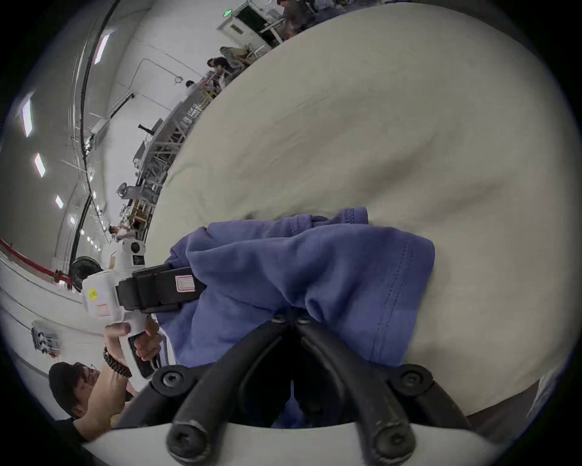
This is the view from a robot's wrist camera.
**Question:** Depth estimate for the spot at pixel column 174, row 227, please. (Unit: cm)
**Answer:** 38.9

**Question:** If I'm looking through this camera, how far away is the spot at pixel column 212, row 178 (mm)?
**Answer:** 305

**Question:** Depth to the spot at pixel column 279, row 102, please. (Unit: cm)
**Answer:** 25.1

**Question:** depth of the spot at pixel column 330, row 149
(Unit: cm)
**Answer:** 14.6

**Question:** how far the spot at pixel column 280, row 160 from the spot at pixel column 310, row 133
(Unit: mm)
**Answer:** 46

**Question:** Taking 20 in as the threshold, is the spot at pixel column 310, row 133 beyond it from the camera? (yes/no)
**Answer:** no

